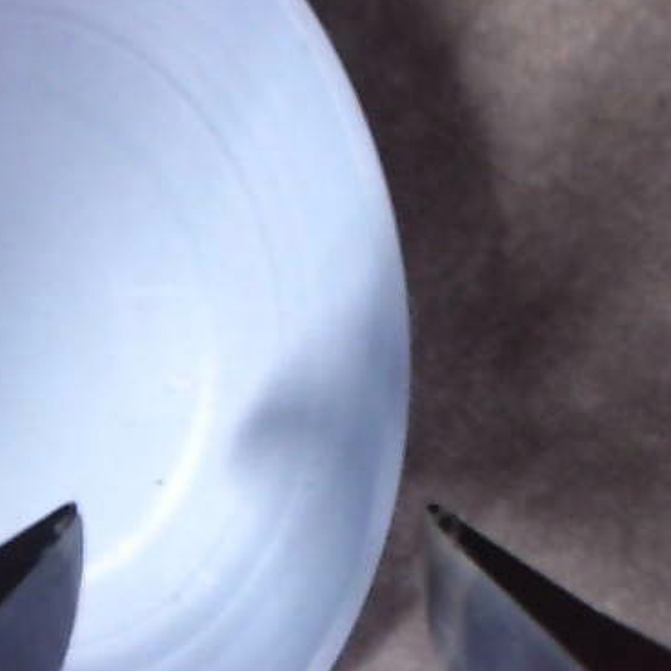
Q: Calculate the end-effector-frame translation, excluding approach, that aligns the gripper with the plate @ [33, 224]. (Unit: millimetres)
A: The move is 48 millimetres left and 38 millimetres up.
